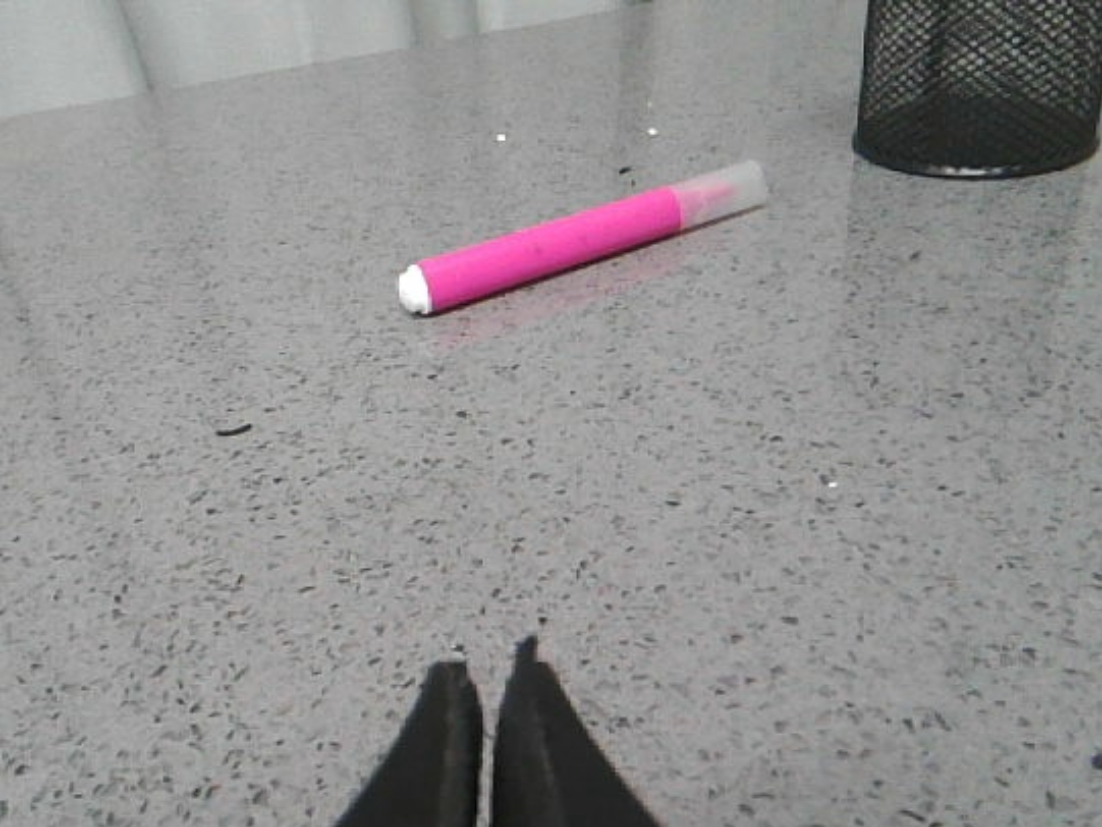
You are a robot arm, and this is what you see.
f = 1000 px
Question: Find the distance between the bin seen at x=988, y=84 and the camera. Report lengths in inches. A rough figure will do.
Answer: 13 inches from the camera.

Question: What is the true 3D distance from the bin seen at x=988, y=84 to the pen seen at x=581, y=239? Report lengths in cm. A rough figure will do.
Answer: Looks like 14 centimetres.

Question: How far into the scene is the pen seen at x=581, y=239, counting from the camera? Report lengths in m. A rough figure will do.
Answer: Around 0.32 metres.

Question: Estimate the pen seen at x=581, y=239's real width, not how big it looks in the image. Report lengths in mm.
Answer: It measures about 16 millimetres.

